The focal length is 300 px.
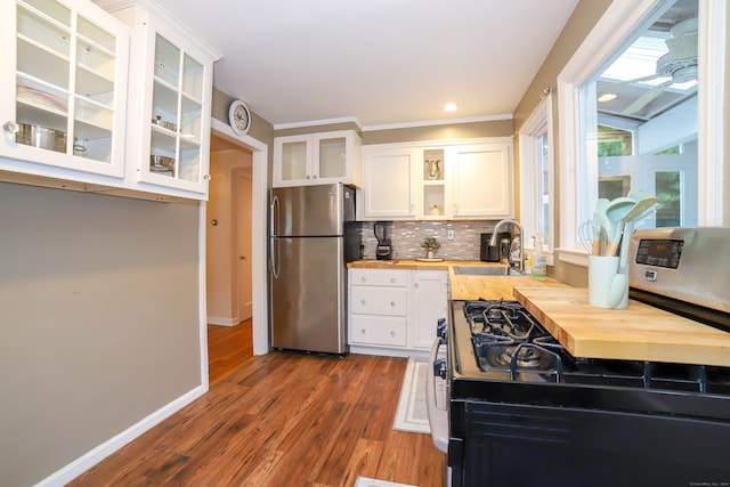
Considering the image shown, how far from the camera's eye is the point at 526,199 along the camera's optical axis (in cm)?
265

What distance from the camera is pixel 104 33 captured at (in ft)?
4.43

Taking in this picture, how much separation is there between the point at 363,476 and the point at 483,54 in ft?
8.45

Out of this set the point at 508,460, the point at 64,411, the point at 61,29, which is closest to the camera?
the point at 508,460

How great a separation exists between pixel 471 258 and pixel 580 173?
5.84 ft

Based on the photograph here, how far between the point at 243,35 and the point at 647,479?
244 centimetres

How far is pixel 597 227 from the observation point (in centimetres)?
83

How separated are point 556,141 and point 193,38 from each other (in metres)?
2.21

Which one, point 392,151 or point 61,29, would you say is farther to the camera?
point 392,151

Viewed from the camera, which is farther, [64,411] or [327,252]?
[327,252]

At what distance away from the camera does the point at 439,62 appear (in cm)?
210

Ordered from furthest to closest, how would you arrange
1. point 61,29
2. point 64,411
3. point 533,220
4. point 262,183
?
1. point 262,183
2. point 533,220
3. point 64,411
4. point 61,29

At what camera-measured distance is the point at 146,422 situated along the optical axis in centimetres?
186

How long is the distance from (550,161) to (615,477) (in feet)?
5.79

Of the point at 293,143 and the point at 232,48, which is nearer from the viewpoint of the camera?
the point at 232,48

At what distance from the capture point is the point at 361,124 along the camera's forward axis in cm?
327

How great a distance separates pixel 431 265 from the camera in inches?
114

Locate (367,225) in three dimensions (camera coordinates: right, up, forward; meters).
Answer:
(0.03, 0.21, 3.57)

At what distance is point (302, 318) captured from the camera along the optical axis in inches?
119

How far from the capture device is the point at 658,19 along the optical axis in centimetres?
106

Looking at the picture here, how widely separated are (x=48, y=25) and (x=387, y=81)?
1872mm

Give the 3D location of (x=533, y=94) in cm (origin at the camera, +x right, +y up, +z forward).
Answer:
(127, 113, 230)

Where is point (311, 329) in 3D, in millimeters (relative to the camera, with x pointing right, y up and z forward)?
(-524, -845, 3006)
